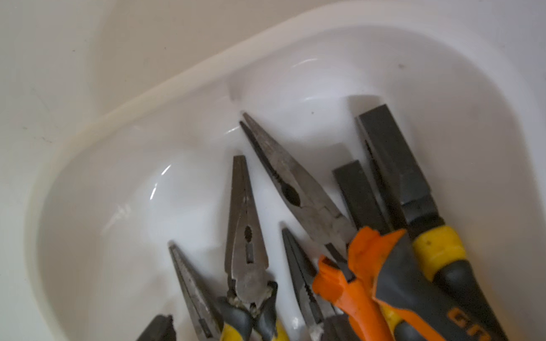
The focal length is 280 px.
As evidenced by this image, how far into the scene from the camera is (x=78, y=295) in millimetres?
107

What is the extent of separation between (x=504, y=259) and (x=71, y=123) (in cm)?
20.4

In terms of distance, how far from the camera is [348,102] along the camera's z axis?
135mm

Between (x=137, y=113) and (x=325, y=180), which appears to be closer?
(x=137, y=113)

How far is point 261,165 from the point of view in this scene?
145mm

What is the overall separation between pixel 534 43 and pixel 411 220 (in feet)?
0.295

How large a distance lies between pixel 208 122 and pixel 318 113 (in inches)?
2.19

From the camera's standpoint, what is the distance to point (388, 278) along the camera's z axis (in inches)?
4.06

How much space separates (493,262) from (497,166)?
0.127 ft

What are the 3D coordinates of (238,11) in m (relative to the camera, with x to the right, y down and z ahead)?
(-0.017, -0.072, 0.134)

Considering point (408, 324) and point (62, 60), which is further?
point (62, 60)

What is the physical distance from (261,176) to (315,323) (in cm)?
7.7

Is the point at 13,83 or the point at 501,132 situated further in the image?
the point at 13,83

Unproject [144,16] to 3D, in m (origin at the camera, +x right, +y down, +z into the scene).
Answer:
(-0.065, -0.073, 0.136)

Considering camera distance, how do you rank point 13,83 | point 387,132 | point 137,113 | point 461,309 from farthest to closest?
point 13,83
point 387,132
point 461,309
point 137,113

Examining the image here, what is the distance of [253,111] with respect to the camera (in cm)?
14.0

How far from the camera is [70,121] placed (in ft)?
0.489

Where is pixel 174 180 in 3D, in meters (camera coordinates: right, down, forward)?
(-0.055, 0.005, 0.149)

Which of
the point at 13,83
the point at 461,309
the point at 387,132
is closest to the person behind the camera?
the point at 461,309

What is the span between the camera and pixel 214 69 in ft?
0.248

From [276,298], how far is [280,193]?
0.207 ft

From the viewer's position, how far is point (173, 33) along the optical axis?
13.7 centimetres

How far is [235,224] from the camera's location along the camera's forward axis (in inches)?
5.44
